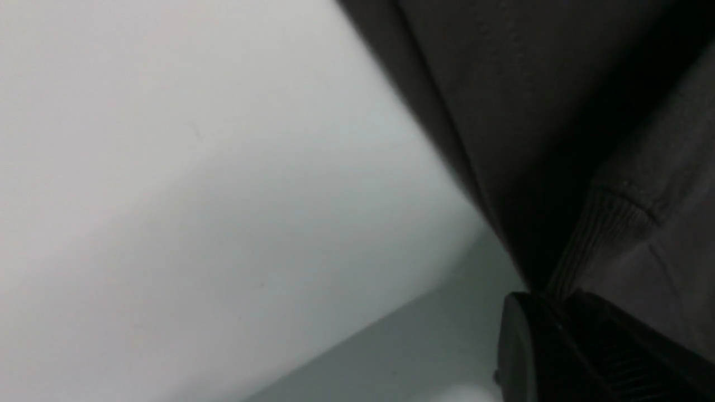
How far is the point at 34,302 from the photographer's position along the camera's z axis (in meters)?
0.13

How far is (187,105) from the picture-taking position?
0.12m

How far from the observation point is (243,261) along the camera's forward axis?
136 mm

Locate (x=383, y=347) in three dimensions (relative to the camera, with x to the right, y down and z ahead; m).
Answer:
(0.007, 0.042, 0.151)

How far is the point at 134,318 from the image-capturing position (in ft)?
0.45

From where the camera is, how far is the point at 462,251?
0.14 metres

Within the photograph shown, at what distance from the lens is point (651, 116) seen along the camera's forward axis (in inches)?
5.28

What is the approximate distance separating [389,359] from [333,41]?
9.3cm

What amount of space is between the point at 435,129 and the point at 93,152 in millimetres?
85

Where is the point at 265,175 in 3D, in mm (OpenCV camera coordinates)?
(-24, -8, 130)

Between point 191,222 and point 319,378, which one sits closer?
point 191,222

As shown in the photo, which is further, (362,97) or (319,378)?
(319,378)

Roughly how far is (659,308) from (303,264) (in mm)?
106

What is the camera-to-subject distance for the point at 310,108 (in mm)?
126

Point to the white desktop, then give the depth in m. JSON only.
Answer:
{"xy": [195, 196], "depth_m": 0.129}

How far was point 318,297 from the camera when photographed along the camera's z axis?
0.470 ft
